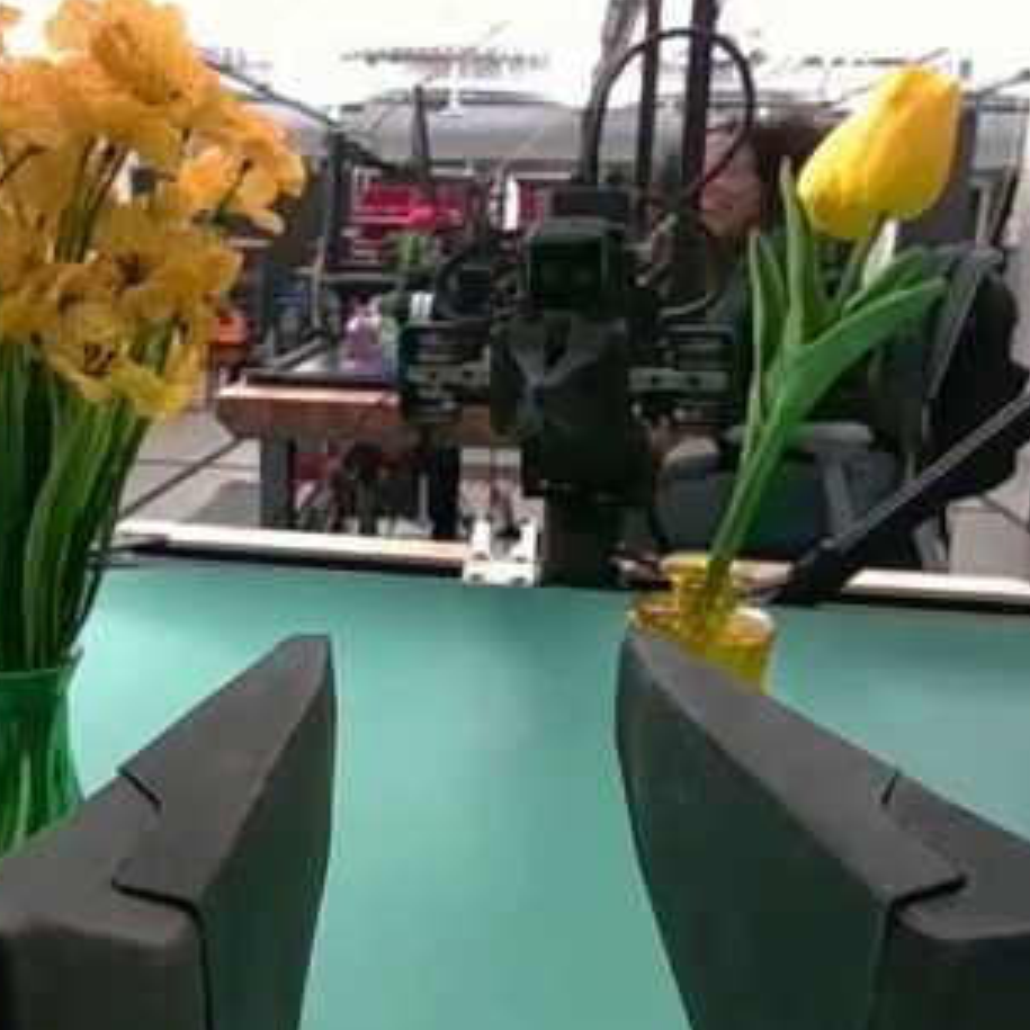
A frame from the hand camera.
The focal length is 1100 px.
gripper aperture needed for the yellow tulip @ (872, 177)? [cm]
That'd be about 4.6 cm.
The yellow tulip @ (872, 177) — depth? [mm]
It's 422 mm away.
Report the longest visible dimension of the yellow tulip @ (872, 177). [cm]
Roughly 7.1 cm.
